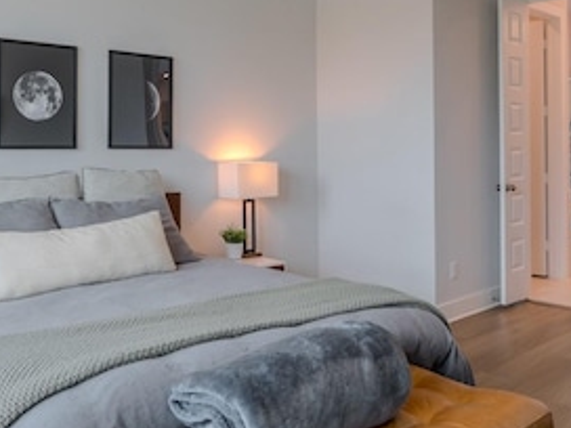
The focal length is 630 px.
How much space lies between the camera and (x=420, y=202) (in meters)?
4.42

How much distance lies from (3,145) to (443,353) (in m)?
2.47

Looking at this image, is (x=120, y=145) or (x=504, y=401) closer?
(x=504, y=401)

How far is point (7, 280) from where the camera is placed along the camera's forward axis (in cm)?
246

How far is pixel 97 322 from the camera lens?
6.76ft

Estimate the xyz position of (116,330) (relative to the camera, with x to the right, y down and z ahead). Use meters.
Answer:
(-0.54, 0.36, 1.97)

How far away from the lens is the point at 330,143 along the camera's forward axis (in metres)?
4.95

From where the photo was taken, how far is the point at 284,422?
1482mm

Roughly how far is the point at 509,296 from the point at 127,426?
394cm

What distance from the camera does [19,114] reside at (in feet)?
11.0

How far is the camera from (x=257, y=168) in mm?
4181

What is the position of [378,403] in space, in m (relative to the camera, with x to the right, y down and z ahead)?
(0.24, 0.50, 1.72)

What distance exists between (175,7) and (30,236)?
2.03m

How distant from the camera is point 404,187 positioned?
4509 mm

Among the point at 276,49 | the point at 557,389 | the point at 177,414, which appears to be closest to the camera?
the point at 177,414

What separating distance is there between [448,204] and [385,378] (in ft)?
9.55

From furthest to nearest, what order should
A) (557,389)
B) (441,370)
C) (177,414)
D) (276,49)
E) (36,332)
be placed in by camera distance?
(276,49)
(557,389)
(441,370)
(36,332)
(177,414)

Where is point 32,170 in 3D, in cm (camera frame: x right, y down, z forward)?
(-143, -24, 345)

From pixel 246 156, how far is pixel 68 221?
176 centimetres

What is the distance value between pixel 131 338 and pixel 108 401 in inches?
13.2

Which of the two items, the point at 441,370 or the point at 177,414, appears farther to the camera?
the point at 441,370

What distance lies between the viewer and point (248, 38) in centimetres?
448
